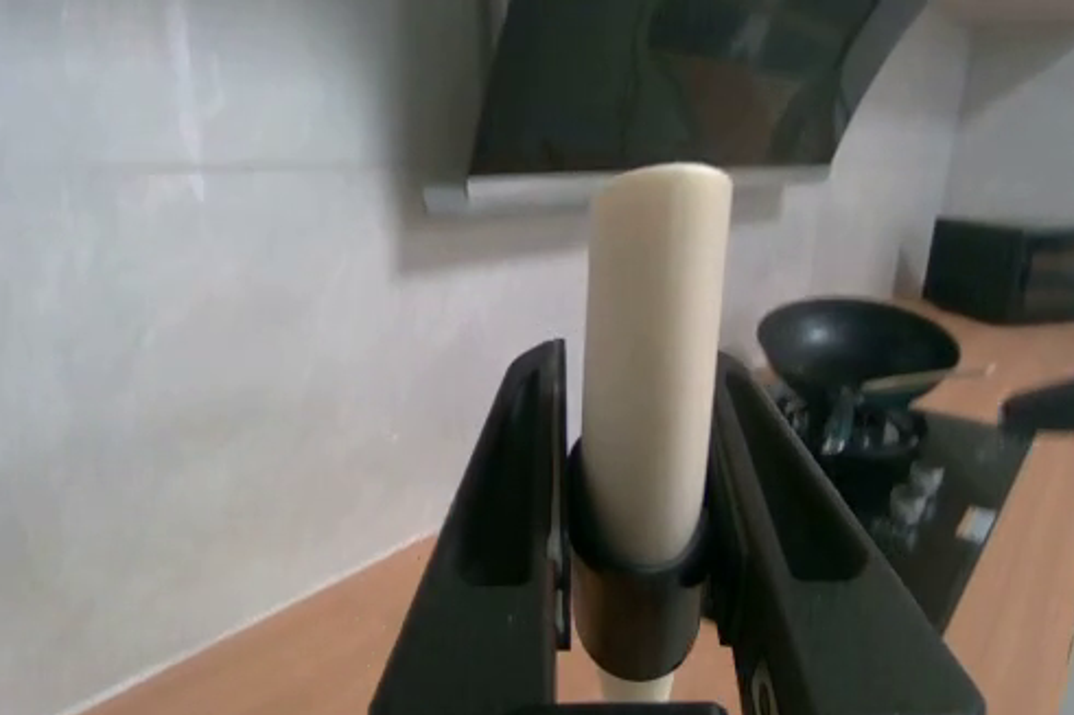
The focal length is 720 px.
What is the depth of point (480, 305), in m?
0.795
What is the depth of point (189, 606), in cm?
60.6
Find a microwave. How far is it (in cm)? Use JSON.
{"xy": [1033, 267], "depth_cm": 145.6}
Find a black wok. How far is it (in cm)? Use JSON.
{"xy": [856, 348], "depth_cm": 101.8}
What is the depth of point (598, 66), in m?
0.593
